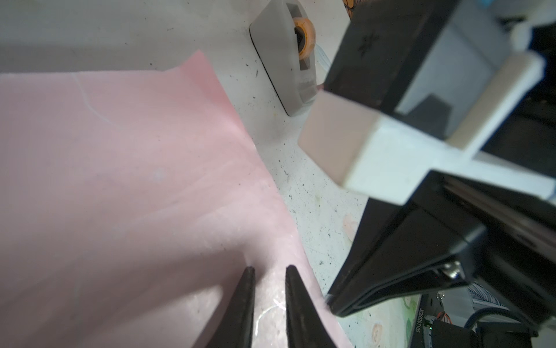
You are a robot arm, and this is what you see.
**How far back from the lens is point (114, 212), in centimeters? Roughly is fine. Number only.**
7

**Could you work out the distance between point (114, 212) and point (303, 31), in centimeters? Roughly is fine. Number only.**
24

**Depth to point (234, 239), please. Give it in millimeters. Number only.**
93

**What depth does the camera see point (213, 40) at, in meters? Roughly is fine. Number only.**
0.21

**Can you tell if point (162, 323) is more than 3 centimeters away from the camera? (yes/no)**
yes

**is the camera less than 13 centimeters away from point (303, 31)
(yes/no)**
no

